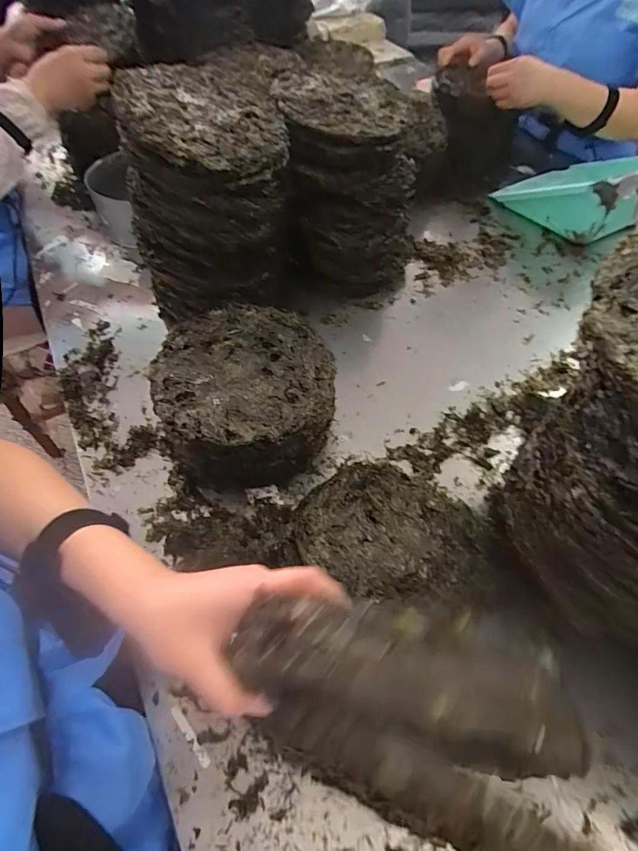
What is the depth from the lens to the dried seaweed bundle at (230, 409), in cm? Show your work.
Edges: (150, 397), (335, 397)
Physical size parallel to the image plane ≈ 22.6 cm
Apparent size = 335 - 150 = 185 px
Focal length ≈ 440 px
Depth = focal length · physical size / apparent size = 440 · 22.6 / 185 = 53.8 cm
